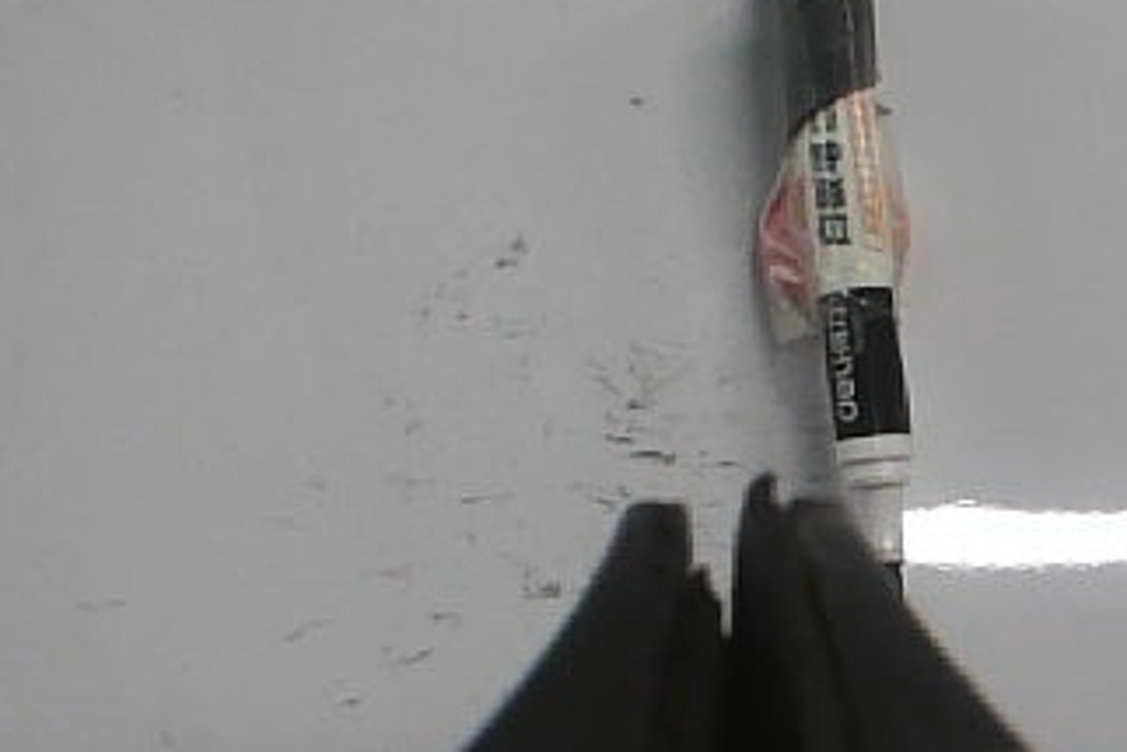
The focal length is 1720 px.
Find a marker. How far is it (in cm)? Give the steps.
Position in the image: (831, 232)
Edge pixels: (761, 229), (908, 229)
Apparent size = 908 - 761 = 147 px
Real size ≈ 2.9 cm
Distance from the camera = focal length · real size / apparent size = 1720 · 2.9 / 147 = 33.9 cm
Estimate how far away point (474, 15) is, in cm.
36.0
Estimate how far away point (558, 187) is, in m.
0.35
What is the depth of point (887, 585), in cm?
10.6
